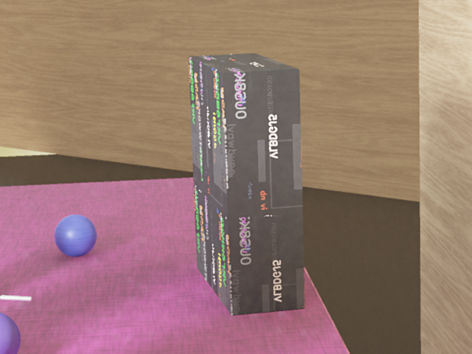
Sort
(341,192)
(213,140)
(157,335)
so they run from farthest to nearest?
1. (341,192)
2. (213,140)
3. (157,335)

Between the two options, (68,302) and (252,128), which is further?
(68,302)

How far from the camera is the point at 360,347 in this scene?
2758mm

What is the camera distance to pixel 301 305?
38.82 inches

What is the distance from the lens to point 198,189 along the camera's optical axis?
3.549ft

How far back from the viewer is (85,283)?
108.4cm

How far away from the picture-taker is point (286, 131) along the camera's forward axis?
95.8cm

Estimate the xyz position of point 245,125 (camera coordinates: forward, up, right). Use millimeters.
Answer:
(951, 40, 7)

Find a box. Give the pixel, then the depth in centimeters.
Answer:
(248, 181), 95.9 centimeters

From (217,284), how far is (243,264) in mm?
63

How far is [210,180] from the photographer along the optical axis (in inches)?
40.24

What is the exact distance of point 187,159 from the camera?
4.931 metres

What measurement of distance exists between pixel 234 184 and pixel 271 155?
0.037 metres

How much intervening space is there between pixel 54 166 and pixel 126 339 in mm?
4282

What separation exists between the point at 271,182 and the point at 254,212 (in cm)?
2.6

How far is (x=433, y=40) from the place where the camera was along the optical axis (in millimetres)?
1479

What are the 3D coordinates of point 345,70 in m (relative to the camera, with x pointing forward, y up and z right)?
(4.353, 0.371, 0.381)

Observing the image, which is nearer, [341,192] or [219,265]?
[219,265]
